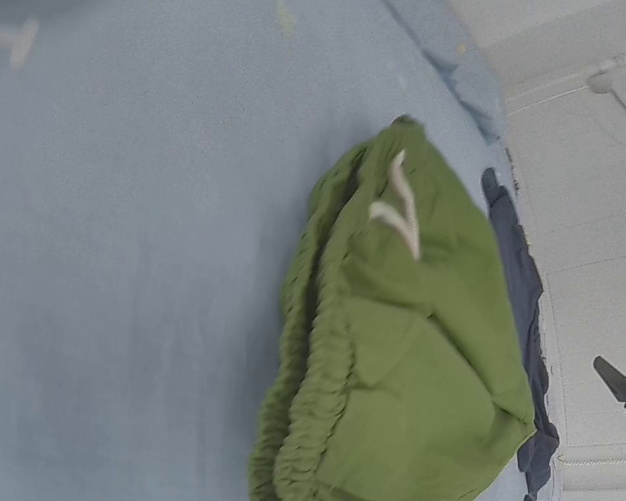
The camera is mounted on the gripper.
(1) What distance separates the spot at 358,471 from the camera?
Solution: Estimated at 13.5 cm.
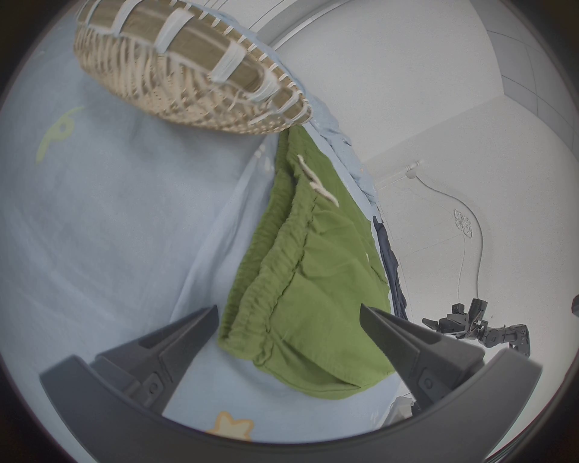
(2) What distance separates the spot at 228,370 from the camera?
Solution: Estimated at 6.9 cm.
